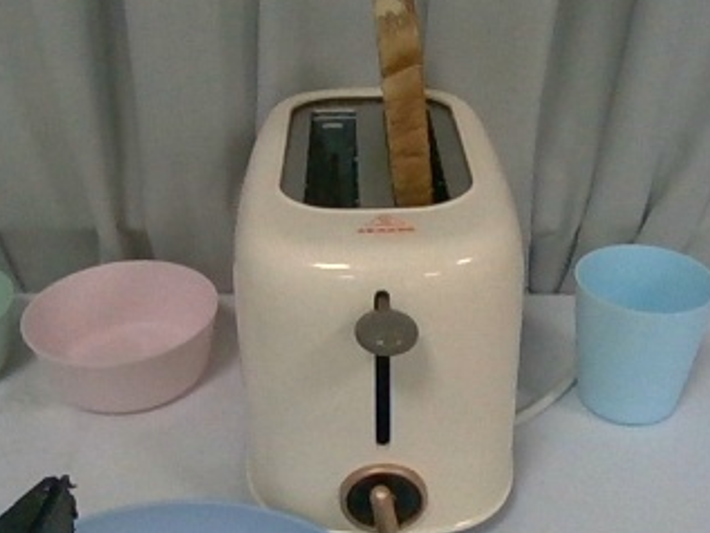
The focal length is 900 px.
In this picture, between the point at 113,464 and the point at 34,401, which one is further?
the point at 34,401

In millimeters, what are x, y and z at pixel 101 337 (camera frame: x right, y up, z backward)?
(-167, -47, -584)

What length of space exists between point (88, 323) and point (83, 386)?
0.09m

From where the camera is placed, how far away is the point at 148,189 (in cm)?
57.3

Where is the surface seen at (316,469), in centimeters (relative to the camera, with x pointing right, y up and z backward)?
(-1.7, -9.2, -40.1)

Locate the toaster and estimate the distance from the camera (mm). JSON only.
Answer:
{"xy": [307, 361], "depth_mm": 375}

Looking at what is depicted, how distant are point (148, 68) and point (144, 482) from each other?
0.771 feet

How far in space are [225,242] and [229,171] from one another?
0.06 metres

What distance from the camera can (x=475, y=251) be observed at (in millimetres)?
367

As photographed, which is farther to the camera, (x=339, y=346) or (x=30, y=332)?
(x=30, y=332)

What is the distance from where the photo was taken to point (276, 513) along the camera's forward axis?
1.354ft

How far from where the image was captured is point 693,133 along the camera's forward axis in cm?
55.0

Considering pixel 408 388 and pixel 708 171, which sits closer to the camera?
pixel 408 388

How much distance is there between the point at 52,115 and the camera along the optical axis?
554mm

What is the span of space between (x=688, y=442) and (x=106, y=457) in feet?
1.06

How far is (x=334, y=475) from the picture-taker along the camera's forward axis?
0.40m

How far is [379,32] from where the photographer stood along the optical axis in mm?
411

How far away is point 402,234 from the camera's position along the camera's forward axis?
1.218 feet
